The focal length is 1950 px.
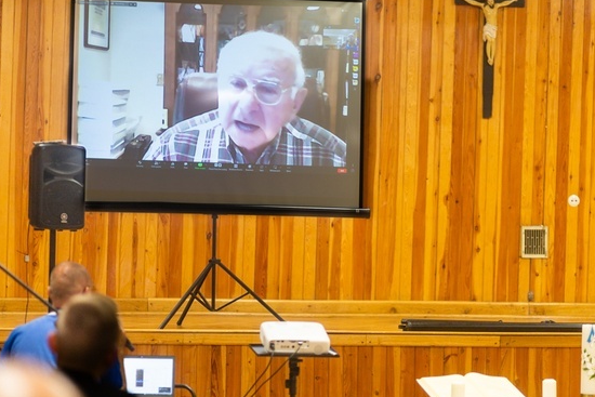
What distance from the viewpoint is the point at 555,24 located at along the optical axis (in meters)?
14.2

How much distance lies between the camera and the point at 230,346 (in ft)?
37.9

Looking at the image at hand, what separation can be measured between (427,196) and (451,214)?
0.72ft

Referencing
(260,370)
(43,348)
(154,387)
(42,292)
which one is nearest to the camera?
(43,348)

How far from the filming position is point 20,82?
1348cm

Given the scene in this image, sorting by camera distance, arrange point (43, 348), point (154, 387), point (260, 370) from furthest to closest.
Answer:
point (260, 370)
point (154, 387)
point (43, 348)

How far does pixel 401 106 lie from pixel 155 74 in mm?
1962

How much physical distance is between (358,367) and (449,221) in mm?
2485

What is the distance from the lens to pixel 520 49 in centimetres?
1413

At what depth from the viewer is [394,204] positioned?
13998 millimetres

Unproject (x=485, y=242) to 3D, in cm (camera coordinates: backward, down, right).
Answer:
(-1410, 32, 136)

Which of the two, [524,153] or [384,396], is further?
[524,153]

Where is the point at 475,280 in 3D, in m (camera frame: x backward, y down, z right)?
(-14.11, 0.60, 1.29)

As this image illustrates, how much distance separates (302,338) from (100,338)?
4929 mm

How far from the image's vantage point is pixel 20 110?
1349 cm

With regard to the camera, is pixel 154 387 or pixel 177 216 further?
pixel 177 216

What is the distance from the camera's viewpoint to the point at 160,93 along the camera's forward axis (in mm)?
13036

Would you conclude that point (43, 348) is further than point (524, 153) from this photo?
No

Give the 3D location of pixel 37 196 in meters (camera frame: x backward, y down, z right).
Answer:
(-11.01, -0.01, -1.47)

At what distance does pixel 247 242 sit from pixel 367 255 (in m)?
0.88

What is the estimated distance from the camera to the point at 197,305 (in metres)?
13.7

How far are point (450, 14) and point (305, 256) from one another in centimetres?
204

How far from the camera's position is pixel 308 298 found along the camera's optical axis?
13.9 meters
